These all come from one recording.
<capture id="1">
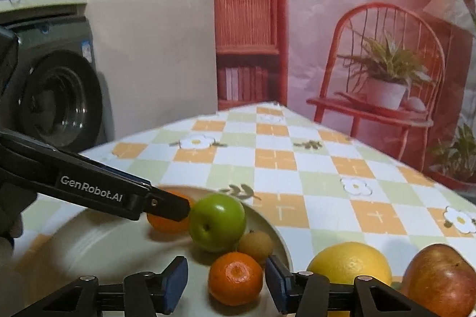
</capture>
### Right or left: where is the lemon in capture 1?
right

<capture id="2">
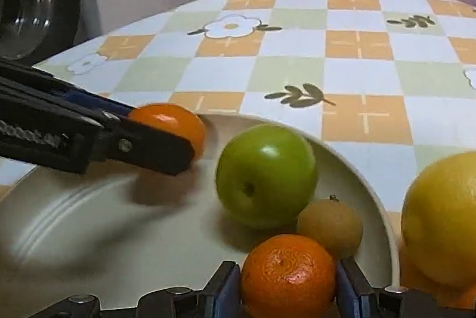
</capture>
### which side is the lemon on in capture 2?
right

